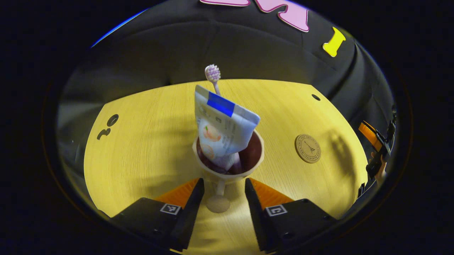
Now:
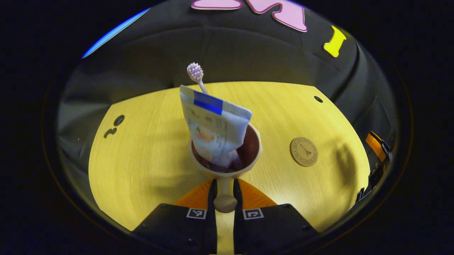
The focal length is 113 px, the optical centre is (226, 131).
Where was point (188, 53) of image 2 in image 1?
[190, 49]
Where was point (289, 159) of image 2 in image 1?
[295, 156]
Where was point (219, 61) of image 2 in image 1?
[220, 58]
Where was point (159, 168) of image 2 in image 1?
[160, 171]
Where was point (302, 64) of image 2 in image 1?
[300, 63]
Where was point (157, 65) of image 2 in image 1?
[156, 60]
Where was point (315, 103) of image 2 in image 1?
[313, 101]
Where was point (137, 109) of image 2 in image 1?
[131, 108]
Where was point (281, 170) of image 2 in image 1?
[289, 167]
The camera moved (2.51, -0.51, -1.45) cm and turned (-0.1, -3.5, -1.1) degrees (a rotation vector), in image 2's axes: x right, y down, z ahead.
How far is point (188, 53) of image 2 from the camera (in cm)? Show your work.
Same point in image 1: (190, 49)
Lens distortion: too large to triangulate
Depth ≈ 23.1 cm
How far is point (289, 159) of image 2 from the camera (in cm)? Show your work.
Same point in image 1: (295, 156)
Lens distortion: too large to triangulate
Depth ≈ 22.5 cm
